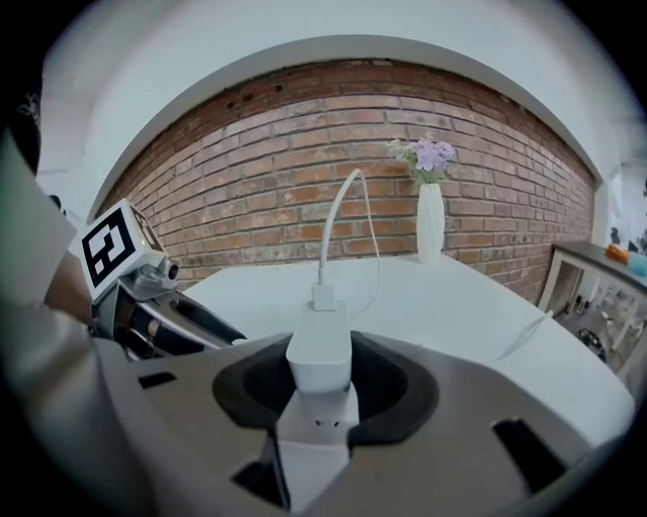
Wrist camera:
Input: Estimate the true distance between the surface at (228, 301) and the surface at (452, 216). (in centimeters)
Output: 70.4 centimeters
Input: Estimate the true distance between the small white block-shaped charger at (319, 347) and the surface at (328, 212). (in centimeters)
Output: 42.9 centimeters
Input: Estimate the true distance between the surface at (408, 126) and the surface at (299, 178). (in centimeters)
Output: 39.3 centimeters
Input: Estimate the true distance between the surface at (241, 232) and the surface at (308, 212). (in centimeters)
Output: 26.1 centimeters
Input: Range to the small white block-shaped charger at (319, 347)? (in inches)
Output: 3.1 inches
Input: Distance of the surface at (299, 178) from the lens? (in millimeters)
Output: 442 millimeters
